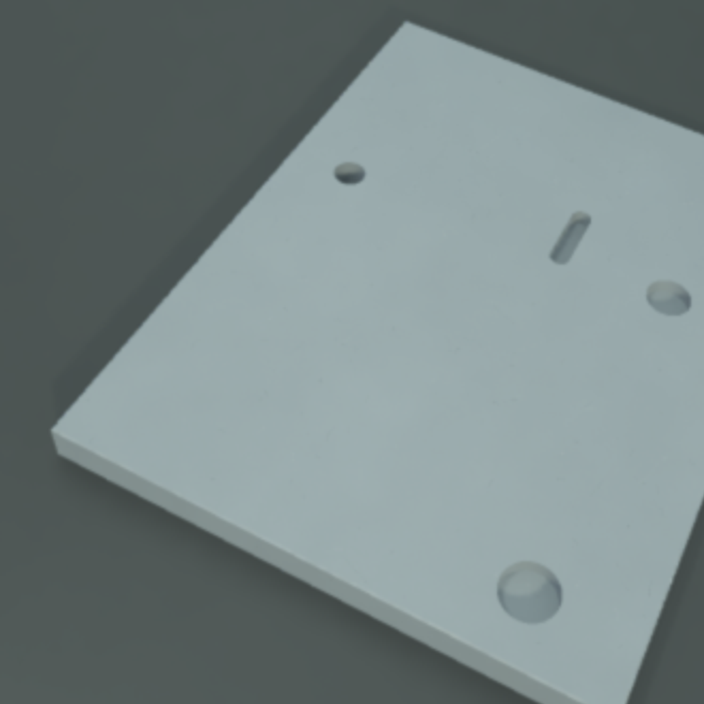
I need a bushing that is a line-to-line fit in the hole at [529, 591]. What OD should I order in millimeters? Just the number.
16

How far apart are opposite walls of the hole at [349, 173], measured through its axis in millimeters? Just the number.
10

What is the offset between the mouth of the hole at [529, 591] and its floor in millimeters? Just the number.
5

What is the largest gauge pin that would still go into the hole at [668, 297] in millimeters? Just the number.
14

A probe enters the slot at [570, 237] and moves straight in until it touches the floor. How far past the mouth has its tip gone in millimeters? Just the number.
5

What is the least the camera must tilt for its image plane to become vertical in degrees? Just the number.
54

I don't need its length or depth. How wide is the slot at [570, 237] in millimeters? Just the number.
6

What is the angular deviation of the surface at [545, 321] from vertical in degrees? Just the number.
90

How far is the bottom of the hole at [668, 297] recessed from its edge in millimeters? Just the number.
5

